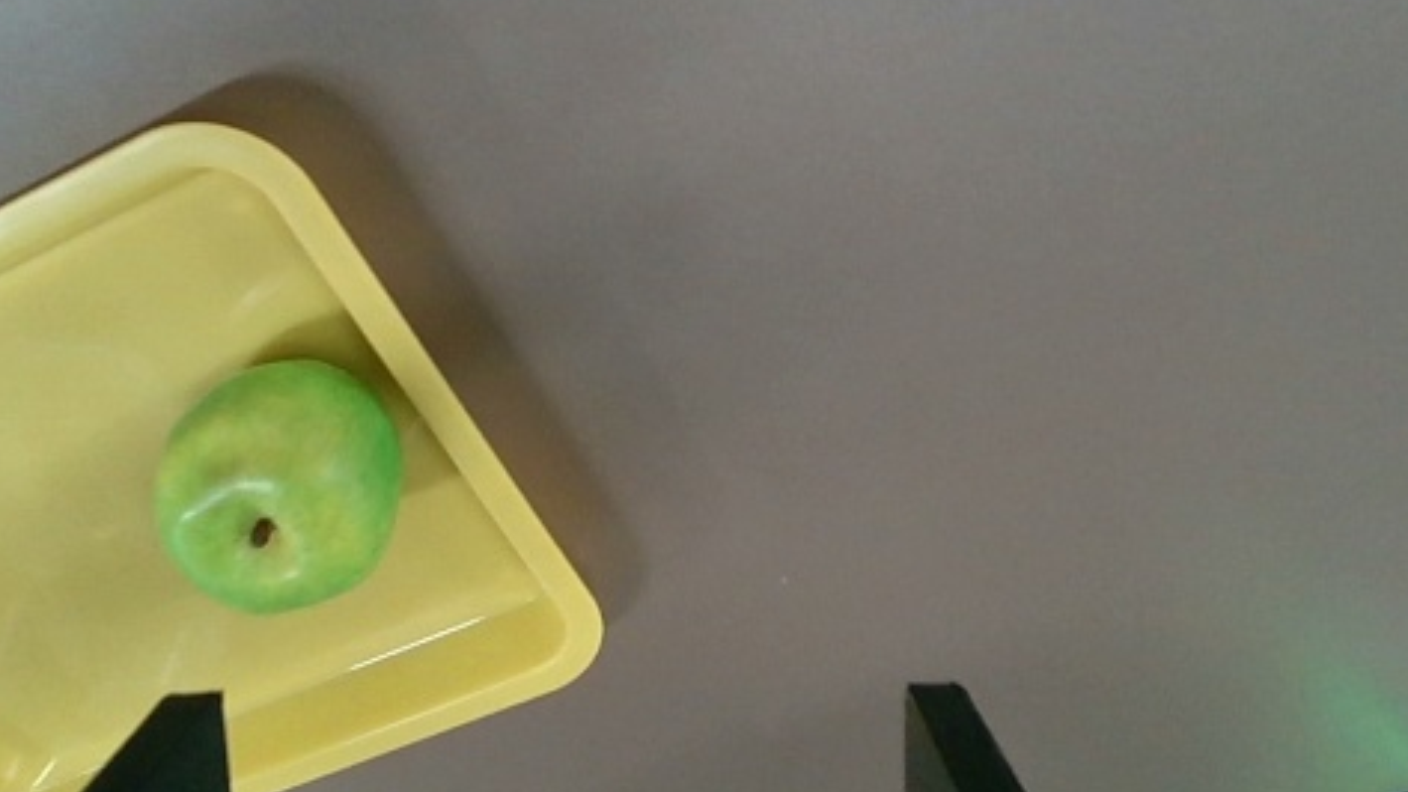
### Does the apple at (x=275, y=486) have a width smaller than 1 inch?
No.

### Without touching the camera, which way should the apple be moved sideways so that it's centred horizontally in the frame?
Right.

